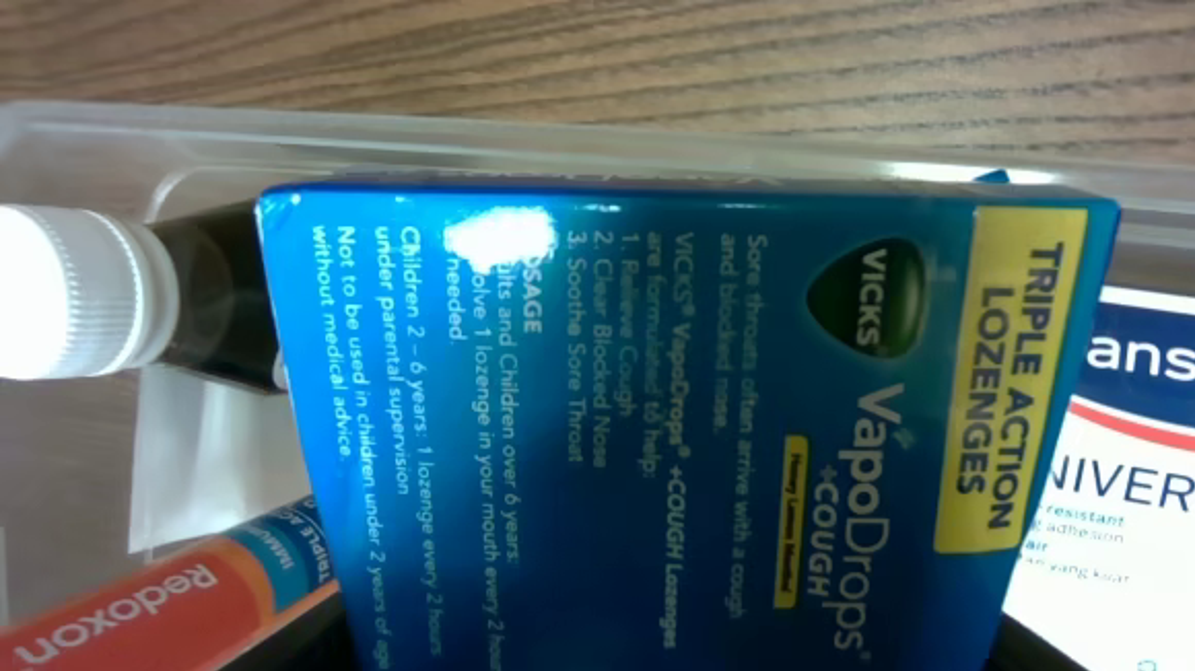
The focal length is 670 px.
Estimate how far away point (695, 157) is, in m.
0.196
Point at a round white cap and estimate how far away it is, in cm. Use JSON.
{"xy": [89, 280], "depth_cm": 11.2}
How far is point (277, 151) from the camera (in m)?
0.230
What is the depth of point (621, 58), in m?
0.198
